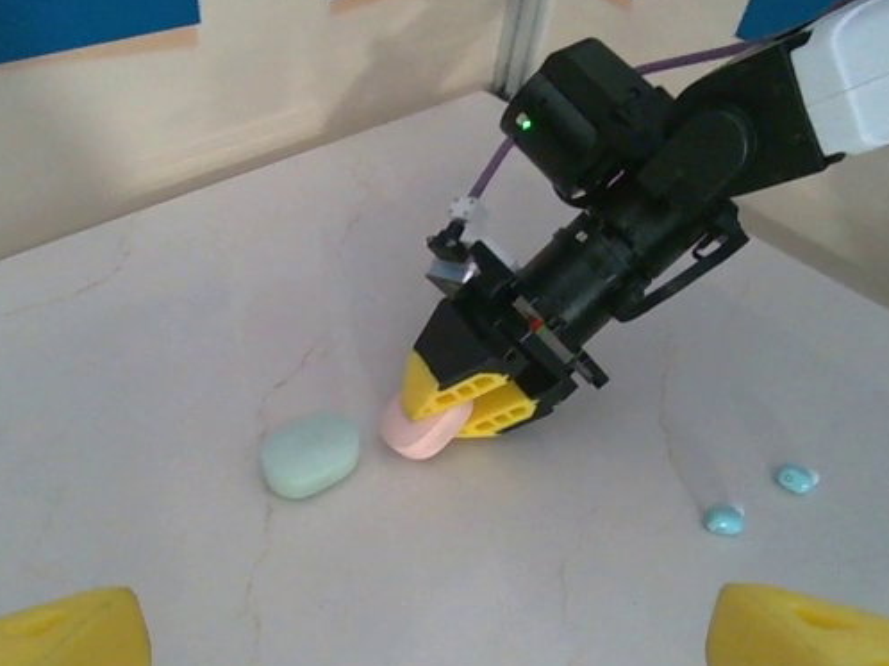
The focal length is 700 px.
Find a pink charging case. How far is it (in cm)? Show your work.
Location: (416, 440)
Opposite edges: (381, 426), (457, 432)
Apparent span = √((457 − 381)² + (432 − 426)²) = 76 px
Actual span ≈ 4.6 cm
Depth = focal length × actual span / apparent span = 700 × 4.6 / 76 = 42.4 cm
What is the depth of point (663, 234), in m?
0.364
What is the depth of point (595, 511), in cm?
41.7
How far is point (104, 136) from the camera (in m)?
0.548
